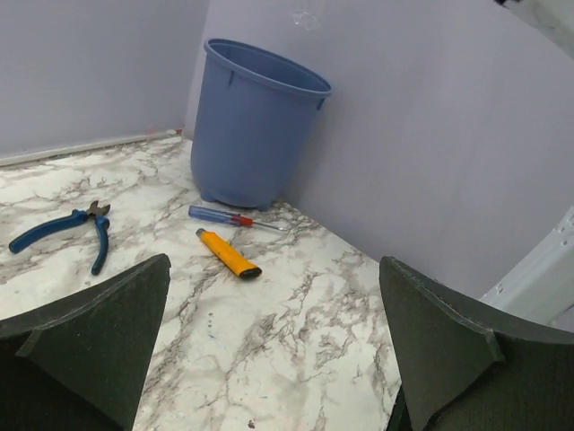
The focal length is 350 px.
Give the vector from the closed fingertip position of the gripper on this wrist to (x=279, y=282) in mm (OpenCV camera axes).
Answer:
(-11, 87, 447)

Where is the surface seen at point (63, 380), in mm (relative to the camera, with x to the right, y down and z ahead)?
(-51, 36, 79)

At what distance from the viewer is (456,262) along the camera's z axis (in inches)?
28.62

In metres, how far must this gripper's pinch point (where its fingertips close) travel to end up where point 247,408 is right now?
0.33

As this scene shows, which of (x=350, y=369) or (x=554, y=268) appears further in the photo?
(x=350, y=369)

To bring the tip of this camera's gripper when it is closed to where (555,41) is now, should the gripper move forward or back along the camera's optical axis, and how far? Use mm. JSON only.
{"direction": "forward", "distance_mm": 144}

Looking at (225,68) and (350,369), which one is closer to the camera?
(350,369)

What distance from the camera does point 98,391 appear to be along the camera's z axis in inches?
3.67

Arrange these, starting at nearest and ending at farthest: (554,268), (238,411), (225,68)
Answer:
1. (554,268)
2. (238,411)
3. (225,68)

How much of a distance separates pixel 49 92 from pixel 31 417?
0.71 meters

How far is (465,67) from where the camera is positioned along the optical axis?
604mm

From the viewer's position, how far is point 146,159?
0.75 metres

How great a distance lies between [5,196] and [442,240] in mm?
778

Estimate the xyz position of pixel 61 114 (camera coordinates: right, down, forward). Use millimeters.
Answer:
(-430, -198, 655)

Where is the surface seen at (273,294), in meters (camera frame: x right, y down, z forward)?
(-0.027, 0.120, 0.569)

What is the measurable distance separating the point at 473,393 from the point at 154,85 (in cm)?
87.1

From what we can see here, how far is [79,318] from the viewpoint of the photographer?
0.09 metres

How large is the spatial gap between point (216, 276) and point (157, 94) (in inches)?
19.73

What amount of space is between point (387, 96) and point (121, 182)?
53.4 centimetres

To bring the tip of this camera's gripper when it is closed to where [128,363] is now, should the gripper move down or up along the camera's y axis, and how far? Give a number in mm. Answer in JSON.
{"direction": "down", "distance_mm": 27}

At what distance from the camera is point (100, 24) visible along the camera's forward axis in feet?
2.05

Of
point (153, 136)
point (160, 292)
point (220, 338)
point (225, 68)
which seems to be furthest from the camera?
point (153, 136)

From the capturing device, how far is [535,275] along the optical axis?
0.35 m

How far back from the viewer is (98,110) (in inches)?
28.14

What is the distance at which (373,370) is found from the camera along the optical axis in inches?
20.34

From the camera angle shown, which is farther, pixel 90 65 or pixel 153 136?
pixel 153 136

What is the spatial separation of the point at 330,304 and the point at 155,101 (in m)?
0.61
